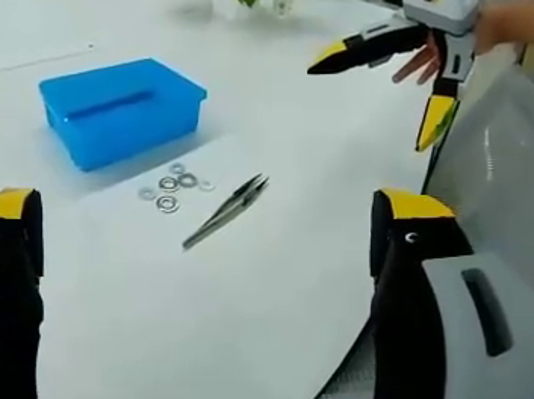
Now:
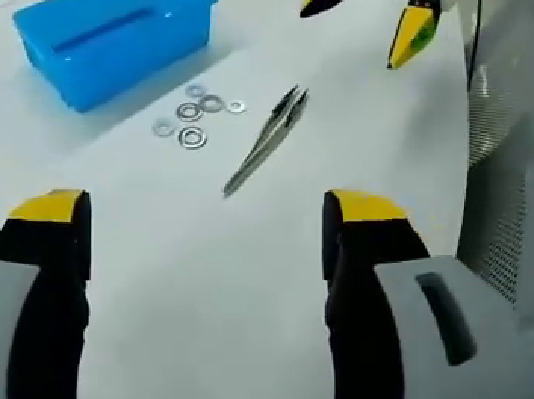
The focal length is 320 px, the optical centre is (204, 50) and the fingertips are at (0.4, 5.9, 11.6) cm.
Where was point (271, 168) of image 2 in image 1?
[225, 235]
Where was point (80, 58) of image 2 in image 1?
[91, 127]
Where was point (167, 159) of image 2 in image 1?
[145, 218]
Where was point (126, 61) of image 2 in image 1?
[125, 138]
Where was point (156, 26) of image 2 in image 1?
[154, 110]
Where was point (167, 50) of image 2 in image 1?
[161, 131]
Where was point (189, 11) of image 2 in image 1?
[182, 103]
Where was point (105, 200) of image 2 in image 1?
[93, 239]
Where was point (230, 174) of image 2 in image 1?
[190, 234]
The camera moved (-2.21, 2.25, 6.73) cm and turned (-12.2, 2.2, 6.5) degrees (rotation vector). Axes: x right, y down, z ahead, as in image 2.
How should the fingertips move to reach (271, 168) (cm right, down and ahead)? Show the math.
Same point in image 1: (225, 235)
Lens distortion: significant, but it mostly cancels in the depth
With the camera's turn undone = (225, 235) rotated by (12.2, -2.2, -6.5) degrees = (227, 150)
Disparity in x = 227 − 271 = -44 px
Pixels from centre = 227 − 204 = 23 px
Depth = (focal length × move right − pixels from centre × move ahead) / disparity = (320 × (-2.21) − 23 × 6.73) / (-44) = (-707.2 − 154.79) / (-44) = -861.99 / (-44) = 19.6 cm
Right of the camera ≈ 4.4 cm
Down from the camera ≈ 7.7 cm
Offset = (right, down, depth) − fingertips = (4.4, 7.7, 19.6) − (0.4, 5.9, 11.6) = (4.0, 1.8, 8.0) cm
If I closed now, would that point be between the fingertips? no
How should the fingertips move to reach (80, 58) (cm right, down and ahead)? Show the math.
Same point in image 1: (91, 127)
Lens distortion: too large to triangulate
Depth ≈ 20.9 cm
Right of the camera ≈ -8.5 cm
Down from the camera ≈ 0.5 cm
Offset = (right, down, depth) − fingertips = (-8.5, 0.5, 20.9) − (0.4, 5.9, 11.6) = (-8.9, -5.4, 9.3) cm
If I closed now, would that point be between the fingertips? no
